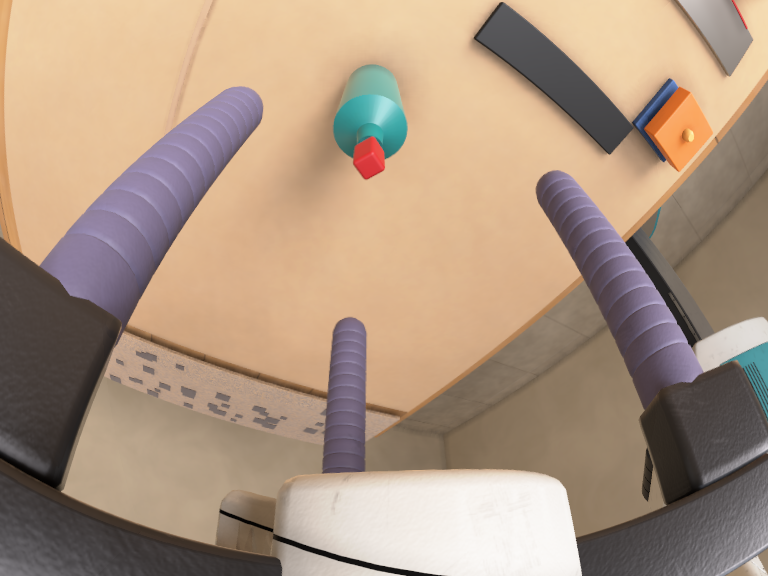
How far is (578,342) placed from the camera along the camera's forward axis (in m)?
1.954

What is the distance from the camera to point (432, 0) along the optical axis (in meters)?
0.260

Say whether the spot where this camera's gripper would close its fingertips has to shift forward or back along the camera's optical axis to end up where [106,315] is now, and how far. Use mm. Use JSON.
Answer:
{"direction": "back", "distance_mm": 102}

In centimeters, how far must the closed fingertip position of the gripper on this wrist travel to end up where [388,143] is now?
11.9

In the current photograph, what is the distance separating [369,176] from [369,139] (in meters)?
0.025

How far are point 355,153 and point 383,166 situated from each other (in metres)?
0.019

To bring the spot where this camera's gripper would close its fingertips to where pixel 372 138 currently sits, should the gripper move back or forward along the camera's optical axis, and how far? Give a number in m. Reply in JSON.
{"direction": "forward", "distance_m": 0.060}

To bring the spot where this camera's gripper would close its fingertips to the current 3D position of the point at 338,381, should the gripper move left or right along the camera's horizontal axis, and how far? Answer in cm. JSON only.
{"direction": "left", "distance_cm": 2.0}

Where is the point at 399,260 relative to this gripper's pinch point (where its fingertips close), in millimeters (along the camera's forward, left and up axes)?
(352, -21, 9)

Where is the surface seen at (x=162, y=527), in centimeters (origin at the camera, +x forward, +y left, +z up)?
(137.2, 119.0, -128.6)

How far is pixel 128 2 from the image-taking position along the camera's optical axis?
222 mm

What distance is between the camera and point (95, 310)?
35 mm

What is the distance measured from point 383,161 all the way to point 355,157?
0.016 m

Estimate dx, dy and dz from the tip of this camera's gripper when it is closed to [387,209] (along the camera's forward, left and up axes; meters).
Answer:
(0.294, -0.004, 0.067)

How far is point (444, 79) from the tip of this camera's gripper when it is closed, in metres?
0.264

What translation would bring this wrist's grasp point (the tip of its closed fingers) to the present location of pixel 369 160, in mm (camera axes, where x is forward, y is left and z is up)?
(49, 8, 40)

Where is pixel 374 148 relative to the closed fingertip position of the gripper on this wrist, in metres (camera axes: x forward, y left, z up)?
(0.051, 0.006, 0.048)

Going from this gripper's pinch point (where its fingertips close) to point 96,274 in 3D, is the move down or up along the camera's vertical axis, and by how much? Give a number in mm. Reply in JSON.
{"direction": "down", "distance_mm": 27}

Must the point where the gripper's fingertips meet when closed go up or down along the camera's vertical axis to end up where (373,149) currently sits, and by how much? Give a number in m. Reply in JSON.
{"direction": "up", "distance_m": 0.047}

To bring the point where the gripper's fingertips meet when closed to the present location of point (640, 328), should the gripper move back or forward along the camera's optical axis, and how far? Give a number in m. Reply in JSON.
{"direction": "back", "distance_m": 0.070}
